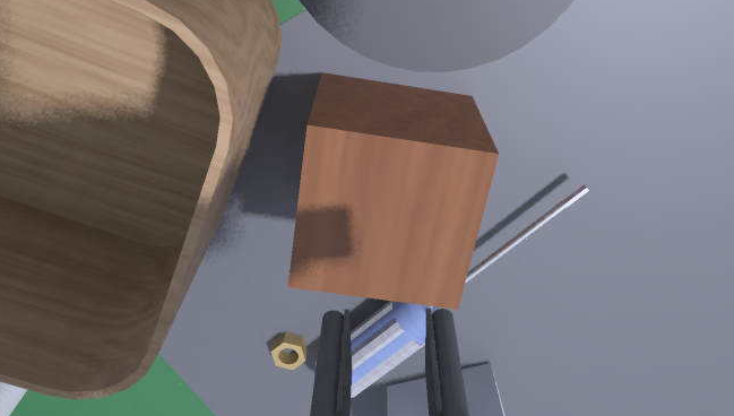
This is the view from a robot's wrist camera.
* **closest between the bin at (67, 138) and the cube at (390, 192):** the cube
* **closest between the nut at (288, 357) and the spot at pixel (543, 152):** the spot at pixel (543, 152)
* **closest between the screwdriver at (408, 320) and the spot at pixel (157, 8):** the spot at pixel (157, 8)
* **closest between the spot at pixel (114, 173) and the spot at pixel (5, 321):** the spot at pixel (5, 321)
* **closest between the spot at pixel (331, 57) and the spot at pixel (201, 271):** the spot at pixel (331, 57)
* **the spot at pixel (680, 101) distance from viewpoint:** 21.5 cm
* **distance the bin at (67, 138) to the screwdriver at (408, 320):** 13.9 cm
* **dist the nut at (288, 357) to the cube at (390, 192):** 12.0 cm
